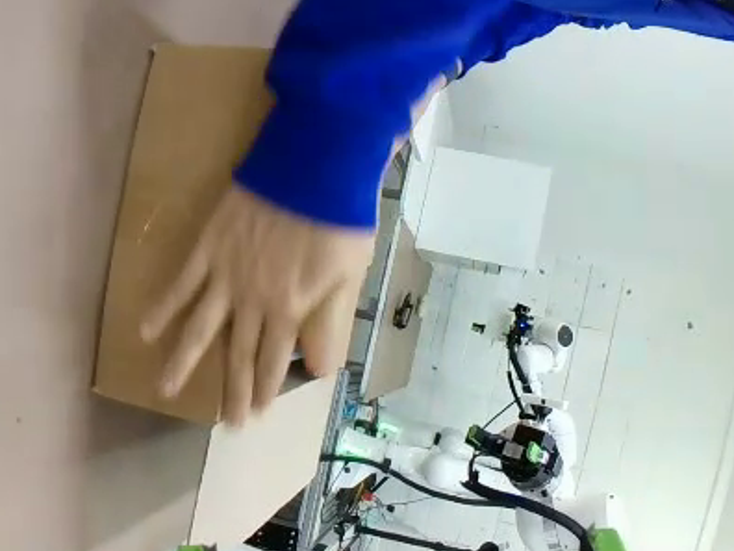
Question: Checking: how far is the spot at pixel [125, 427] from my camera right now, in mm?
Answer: 498 millimeters

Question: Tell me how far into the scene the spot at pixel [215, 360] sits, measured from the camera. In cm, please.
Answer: 42.1 centimeters

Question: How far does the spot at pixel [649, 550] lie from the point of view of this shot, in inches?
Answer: 124.1 inches

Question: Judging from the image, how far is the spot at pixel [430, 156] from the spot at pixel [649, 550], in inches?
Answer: 94.1 inches

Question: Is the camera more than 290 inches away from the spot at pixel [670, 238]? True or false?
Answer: false

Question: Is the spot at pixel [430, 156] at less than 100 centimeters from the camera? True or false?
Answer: false

